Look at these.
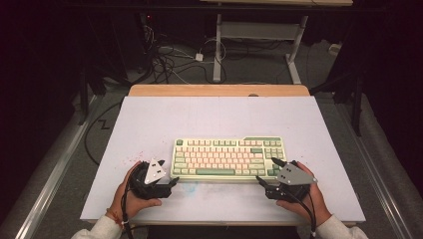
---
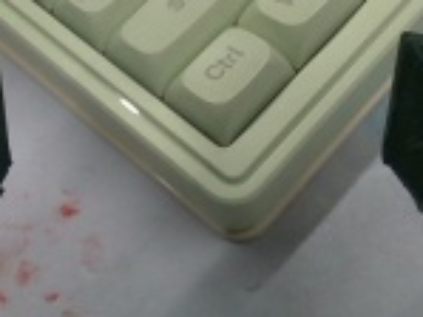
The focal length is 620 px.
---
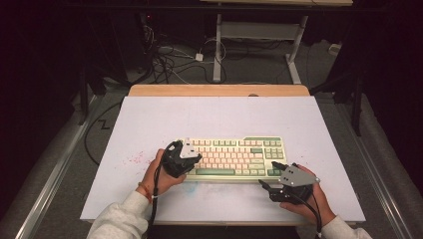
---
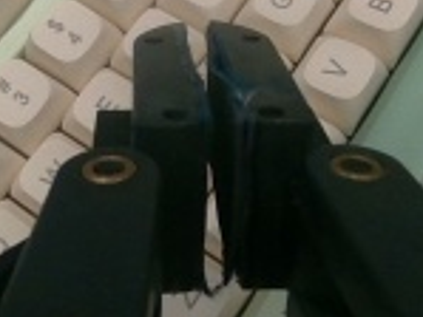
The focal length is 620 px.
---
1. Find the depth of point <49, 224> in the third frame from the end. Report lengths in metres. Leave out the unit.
0.149
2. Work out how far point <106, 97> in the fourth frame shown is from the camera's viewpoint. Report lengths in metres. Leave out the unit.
0.135
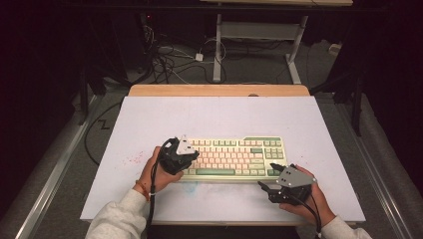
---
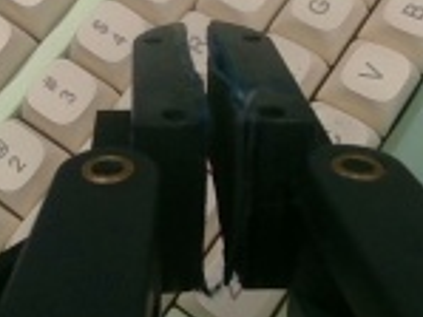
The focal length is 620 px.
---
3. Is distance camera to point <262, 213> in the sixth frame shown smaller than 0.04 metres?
no
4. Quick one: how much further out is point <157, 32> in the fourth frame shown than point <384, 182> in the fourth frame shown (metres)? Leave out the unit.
0.032
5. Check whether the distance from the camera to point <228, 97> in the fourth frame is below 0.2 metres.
yes
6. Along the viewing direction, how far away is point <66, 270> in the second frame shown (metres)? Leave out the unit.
0.143
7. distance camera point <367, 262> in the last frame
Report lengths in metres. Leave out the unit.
0.065
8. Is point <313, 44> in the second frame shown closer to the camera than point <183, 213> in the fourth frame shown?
no
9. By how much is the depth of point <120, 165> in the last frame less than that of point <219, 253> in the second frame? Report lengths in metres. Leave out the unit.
0.061
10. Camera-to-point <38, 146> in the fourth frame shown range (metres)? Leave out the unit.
0.136
